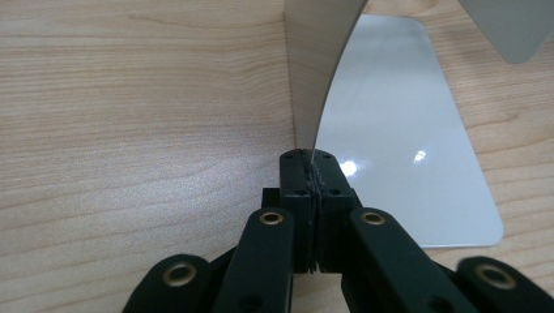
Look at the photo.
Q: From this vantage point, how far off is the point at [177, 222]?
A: 4.2 inches.
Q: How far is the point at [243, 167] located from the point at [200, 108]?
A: 1.4 inches.
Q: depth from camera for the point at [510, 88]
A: 6.2 inches.
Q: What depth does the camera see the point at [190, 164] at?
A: 4.6 inches.
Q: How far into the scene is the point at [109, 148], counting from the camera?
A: 4.6 inches.
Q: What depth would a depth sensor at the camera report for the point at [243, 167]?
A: 4.7 inches.
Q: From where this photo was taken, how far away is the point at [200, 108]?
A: 5.1 inches.
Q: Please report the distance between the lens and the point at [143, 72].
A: 5.3 inches.
